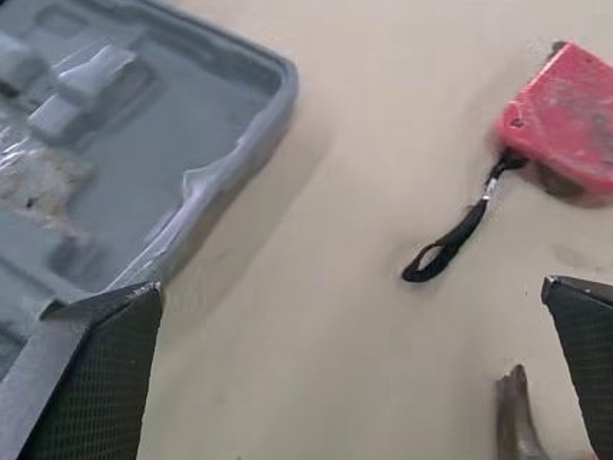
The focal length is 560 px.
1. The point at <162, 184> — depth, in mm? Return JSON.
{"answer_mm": 201}
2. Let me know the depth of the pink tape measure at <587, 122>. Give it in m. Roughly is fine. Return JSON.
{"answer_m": 0.21}
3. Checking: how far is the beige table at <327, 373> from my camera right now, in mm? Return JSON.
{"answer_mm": 174}
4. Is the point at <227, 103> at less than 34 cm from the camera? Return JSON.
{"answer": true}
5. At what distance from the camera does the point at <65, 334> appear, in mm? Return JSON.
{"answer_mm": 73}
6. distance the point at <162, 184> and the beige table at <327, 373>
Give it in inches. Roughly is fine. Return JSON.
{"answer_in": 3}
